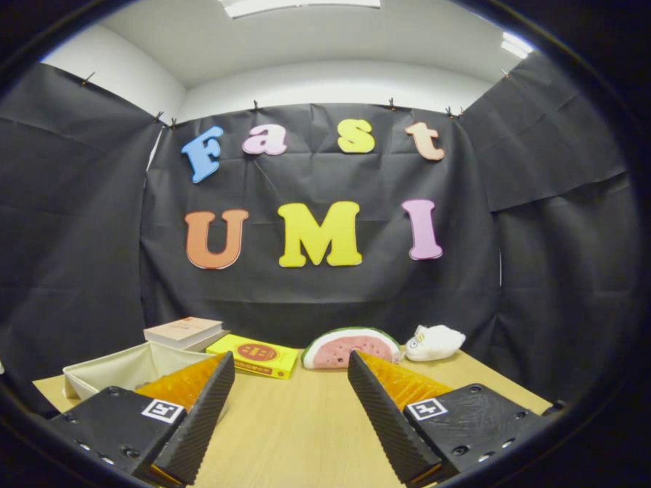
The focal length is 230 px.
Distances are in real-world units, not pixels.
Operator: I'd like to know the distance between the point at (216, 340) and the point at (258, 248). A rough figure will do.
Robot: 499 mm.
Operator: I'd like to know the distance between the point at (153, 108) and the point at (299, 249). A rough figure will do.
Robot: 1505 mm.
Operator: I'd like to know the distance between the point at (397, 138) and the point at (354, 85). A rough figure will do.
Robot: 573 mm.
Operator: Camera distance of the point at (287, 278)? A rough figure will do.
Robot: 987 mm.
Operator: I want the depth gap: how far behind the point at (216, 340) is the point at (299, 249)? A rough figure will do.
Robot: 330 mm.
